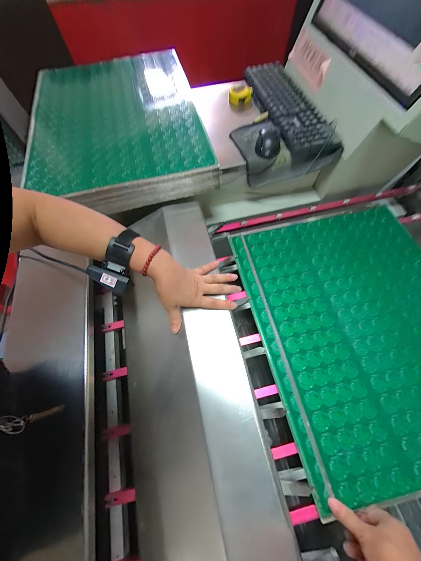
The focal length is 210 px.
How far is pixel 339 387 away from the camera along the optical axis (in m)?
0.39

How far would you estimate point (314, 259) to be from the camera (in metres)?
0.51

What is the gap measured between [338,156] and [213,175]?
1.120ft

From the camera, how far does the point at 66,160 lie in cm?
45.0

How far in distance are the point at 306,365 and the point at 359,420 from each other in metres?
0.12

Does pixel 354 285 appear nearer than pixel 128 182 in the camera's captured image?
No

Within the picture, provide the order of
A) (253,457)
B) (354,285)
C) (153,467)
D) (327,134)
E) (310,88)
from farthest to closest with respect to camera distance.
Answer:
1. (310,88)
2. (327,134)
3. (354,285)
4. (153,467)
5. (253,457)

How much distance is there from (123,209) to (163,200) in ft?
0.30

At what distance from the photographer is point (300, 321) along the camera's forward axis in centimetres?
44.7

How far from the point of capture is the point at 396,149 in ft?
1.56

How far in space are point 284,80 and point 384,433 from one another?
91.2 centimetres

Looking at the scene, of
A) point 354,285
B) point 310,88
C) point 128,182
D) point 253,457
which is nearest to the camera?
point 253,457

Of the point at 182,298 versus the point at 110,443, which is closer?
the point at 182,298

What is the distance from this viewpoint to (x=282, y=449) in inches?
14.47

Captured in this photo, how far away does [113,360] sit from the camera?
17.85 inches

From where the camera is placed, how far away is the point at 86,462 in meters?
0.30

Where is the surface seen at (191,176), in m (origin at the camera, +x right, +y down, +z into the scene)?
(-0.040, -0.222, 0.444)

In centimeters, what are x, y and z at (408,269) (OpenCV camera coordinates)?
(46.0, -2.7, 48.7)

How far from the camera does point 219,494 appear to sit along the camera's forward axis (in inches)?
11.23

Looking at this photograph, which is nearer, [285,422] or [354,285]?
[354,285]

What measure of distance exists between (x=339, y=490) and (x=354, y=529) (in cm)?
4.5

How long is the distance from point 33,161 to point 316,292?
2.268 ft

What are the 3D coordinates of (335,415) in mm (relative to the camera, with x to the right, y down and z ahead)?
(224, 244, 376)
